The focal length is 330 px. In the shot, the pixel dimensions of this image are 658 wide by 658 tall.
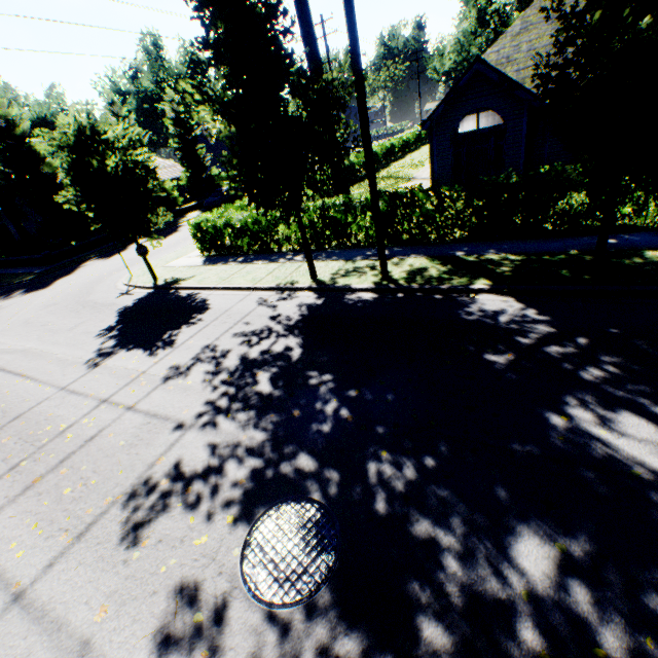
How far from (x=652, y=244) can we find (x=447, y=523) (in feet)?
28.2

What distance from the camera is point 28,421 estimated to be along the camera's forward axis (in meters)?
7.00

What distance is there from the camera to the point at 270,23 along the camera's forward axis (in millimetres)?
6875

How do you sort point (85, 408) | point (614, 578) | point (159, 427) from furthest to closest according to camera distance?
point (85, 408) > point (159, 427) > point (614, 578)

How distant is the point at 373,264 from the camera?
10344 mm

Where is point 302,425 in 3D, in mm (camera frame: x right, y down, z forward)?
(-417, 1529, 5234)

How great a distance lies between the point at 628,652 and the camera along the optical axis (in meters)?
2.51

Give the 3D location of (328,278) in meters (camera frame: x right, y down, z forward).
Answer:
(-0.02, -1.57, 10.18)

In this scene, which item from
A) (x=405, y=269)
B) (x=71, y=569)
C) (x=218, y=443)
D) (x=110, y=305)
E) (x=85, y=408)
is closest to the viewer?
(x=71, y=569)

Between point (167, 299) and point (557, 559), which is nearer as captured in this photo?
point (557, 559)

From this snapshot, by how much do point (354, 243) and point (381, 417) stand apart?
9.27m

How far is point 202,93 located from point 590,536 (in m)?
9.57

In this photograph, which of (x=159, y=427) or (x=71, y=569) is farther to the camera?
(x=159, y=427)

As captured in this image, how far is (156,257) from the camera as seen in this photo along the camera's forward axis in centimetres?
1881

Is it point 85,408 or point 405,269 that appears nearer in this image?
point 85,408

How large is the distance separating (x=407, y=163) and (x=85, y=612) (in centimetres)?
3470

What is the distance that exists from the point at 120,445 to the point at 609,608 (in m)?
6.67

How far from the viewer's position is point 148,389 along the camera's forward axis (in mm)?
7094

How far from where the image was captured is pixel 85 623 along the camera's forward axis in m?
3.45

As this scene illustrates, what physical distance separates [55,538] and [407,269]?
353 inches

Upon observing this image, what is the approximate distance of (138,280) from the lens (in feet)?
48.7

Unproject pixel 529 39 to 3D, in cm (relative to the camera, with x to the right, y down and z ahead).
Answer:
(990, -1425, 1620)

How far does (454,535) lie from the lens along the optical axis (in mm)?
3434
